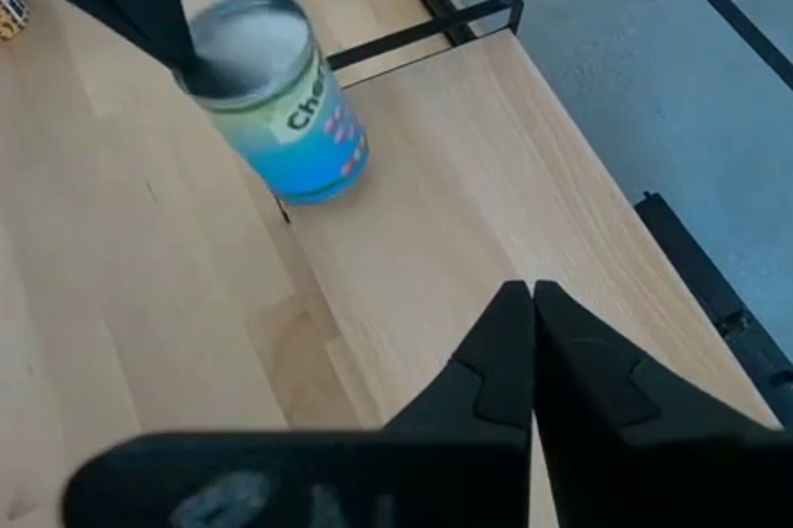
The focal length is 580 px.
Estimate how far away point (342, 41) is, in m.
0.584
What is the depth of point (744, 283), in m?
1.421
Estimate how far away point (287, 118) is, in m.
0.273
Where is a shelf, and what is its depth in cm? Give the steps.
Position in the image: (432, 233)
Endpoints: (369, 388), (632, 209)
Size in pixels = √((632 - 369)² + (388 - 209)²) = 318 px
True size ≈ 19.2 cm
Depth = focal length · true size / size in pixels = 580 · 19.2 / 318 = 35.0 cm
